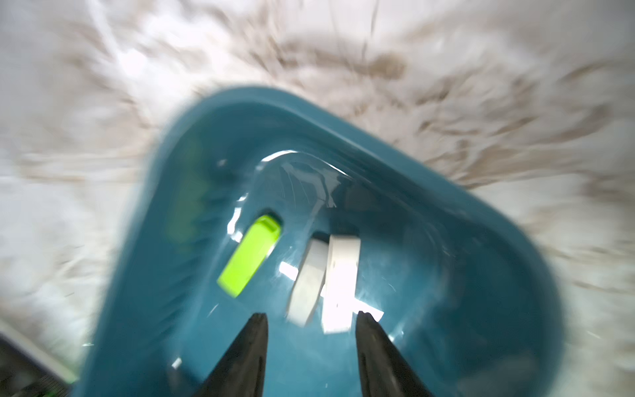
Would you need to slide right to line up with the white usb flash drive at [340, 285]? Return a boolean.
Answer: true
So is the green drive at [249, 256] left of the fingers, or right of them?
Answer: left
Distance of the grey drive at [307, 279] from the gripper fingertips (metres)?
Answer: 0.049
How far is it, along the gripper's heading, from the fingertips to the green drive at [249, 256] (metres)?
Answer: 0.054
